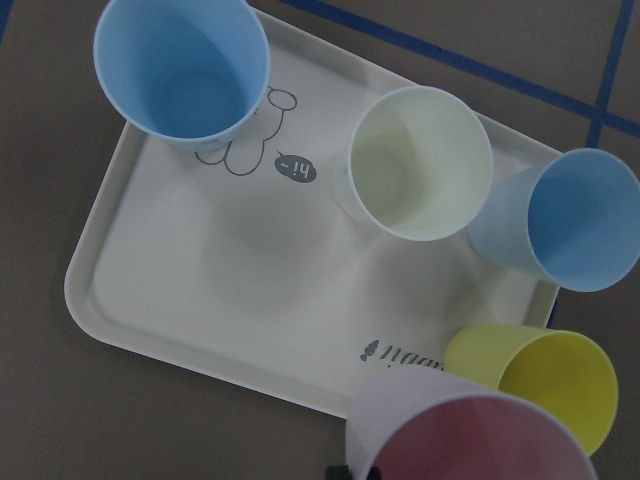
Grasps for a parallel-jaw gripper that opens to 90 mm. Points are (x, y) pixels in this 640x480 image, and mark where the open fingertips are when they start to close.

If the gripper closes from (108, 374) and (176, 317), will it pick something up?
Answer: Yes

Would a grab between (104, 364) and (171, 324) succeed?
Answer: Yes

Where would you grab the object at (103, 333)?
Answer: [[117, 368], [174, 326]]

